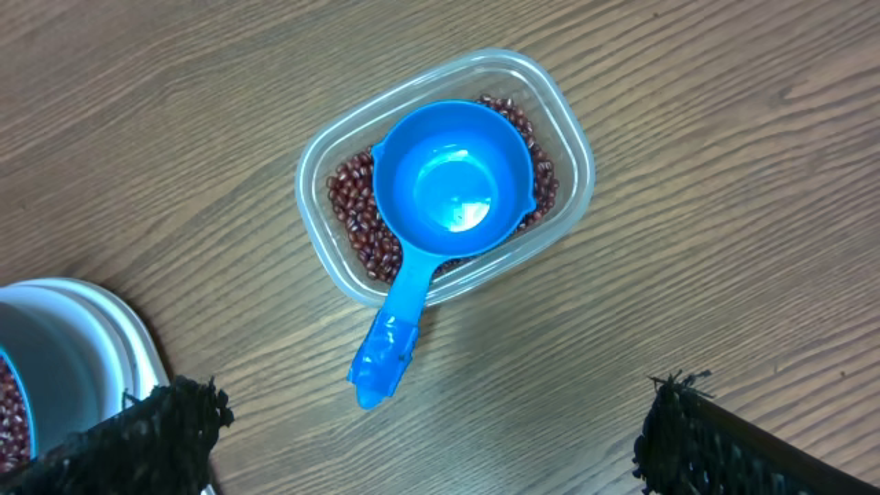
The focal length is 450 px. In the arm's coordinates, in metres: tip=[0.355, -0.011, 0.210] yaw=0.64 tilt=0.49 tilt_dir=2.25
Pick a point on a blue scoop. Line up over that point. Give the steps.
Blue scoop: at (454, 176)
Going straight down, the gripper lands at: (444, 314)
Gap right in the image ≈ 0.006 m
Gap up in the image ≈ 0.087 m
Image right, in the arm's axes = (cos(yaw), sin(yaw)) = (cos(0.64), sin(0.64)) = (0.802, 0.597)
Image up, in the arm's axes = (-sin(yaw), cos(yaw)) = (-0.597, 0.802)
Move = gap right × image right + gap up × image up = 0.006 × (0.802, 0.597) + 0.087 × (-0.597, 0.802) = (-0.047, 0.073) m
Goal = tip + move = (0.355, -0.011) + (-0.047, 0.073) = (0.308, 0.062) m
Length of the move = √((-0.047)² + 0.073²) = 0.087 m
Lined up to begin with (within 0.02 m)? 0.087 ≥ 0.02, so no
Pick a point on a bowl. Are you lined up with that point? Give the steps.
Bowl: at (499, 73)
Going straight down, the gripper lands at: (444, 314)
Gap right in the image ≈ 0.032 m
Gap up in the image ≈ 0.143 m
Image right, in the arm's axes = (cos(yaw), sin(yaw)) = (cos(0.64), sin(0.64)) = (0.802, 0.597)
Image up, in the arm's axes = (-sin(yaw), cos(yaw)) = (-0.597, 0.802)
Move = gap right × image right + gap up × image up = 0.032 × (0.802, 0.597) + 0.143 × (-0.597, 0.802) = (-0.060, 0.134) m
Goal = tip + move = (0.355, -0.011) + (-0.060, 0.134) = (0.295, 0.123) m
Length of the move = √((-0.060)² + 0.134²) = 0.147 m
Lined up (within 0.02 m)? 0.147 ≥ 0.02, so no
